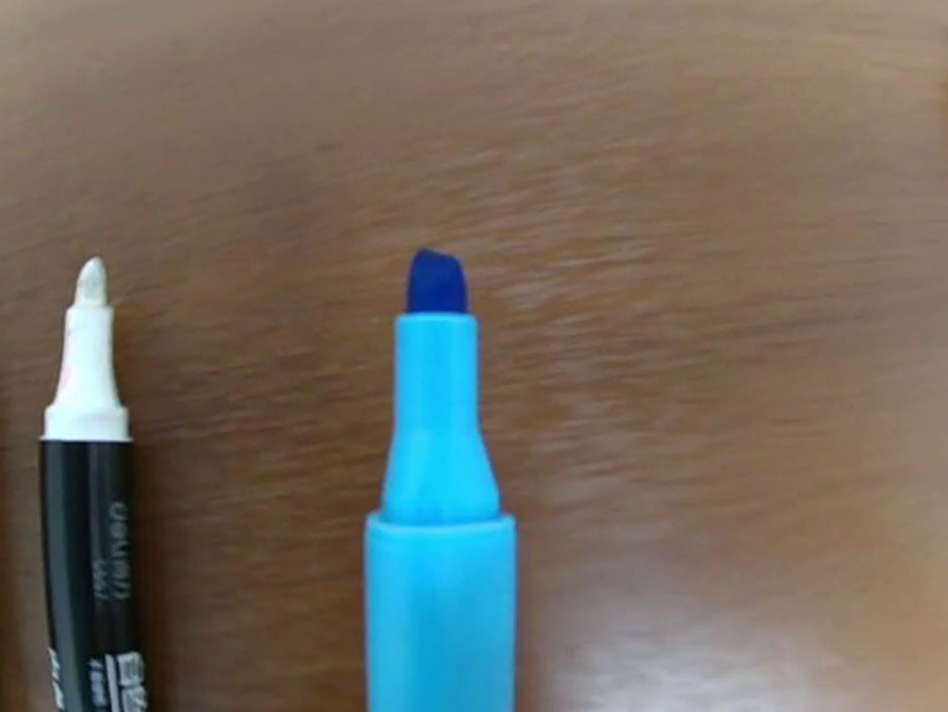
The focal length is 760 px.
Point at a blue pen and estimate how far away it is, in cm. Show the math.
Pixel: (437, 535)
Endpoints: (366, 573), (513, 573)
Apparent size = 513 - 366 = 147 px
Physical size ≈ 1.3 cm
Distance = focal length * physical size / apparent size = 760 * 1.3 / 147 = 6.7 cm
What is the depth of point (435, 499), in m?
0.065
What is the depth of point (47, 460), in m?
0.093
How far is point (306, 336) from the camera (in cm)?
11.0
